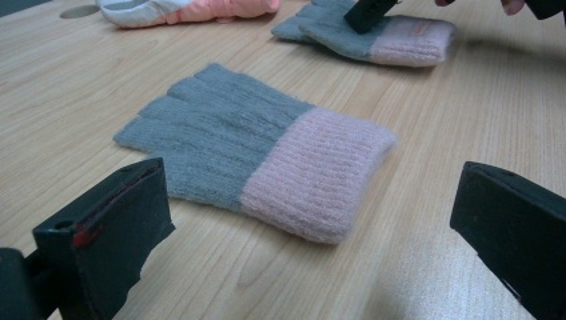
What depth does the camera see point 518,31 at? about 27.2 centimetres
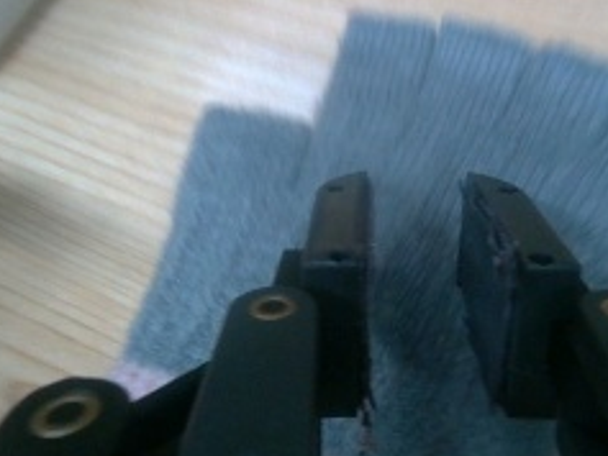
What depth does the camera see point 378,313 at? about 9.6 centimetres
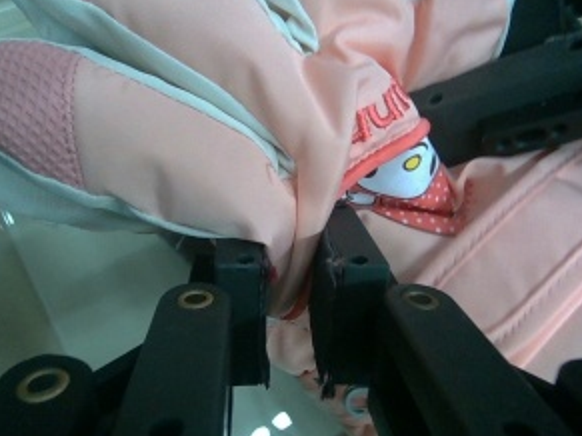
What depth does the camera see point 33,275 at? about 15.2 centimetres
